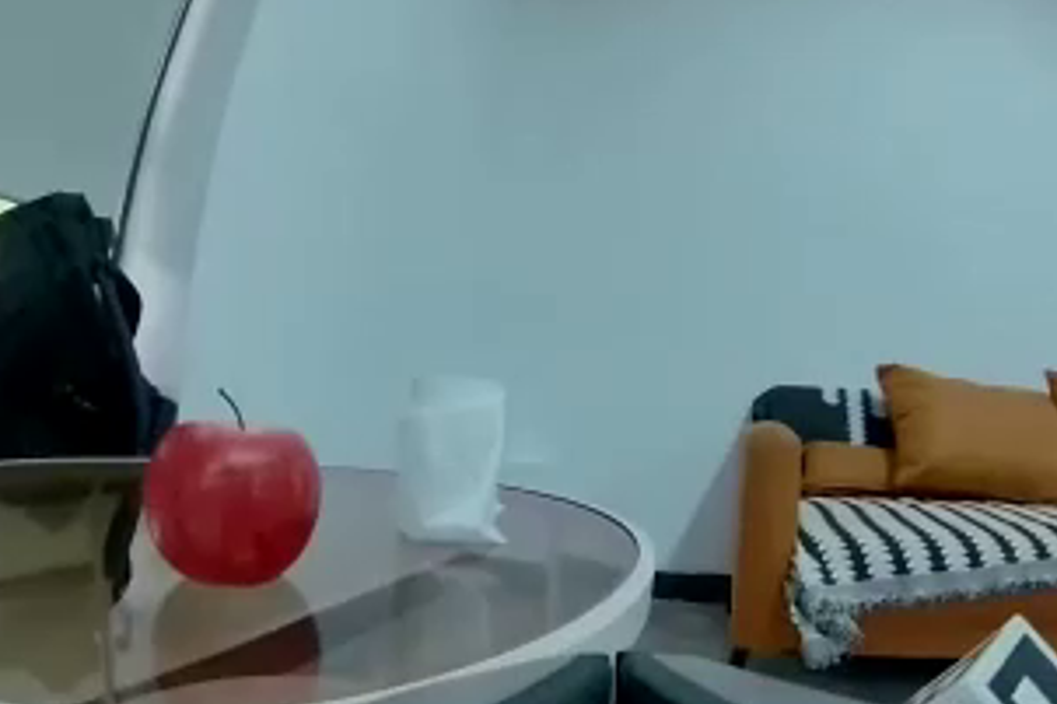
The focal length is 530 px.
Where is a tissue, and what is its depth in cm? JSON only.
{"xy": [453, 457], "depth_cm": 32.8}
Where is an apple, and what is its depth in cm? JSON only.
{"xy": [232, 502], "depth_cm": 19.0}
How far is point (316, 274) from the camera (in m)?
0.948
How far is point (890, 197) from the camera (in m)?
1.503
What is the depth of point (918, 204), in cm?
148.3
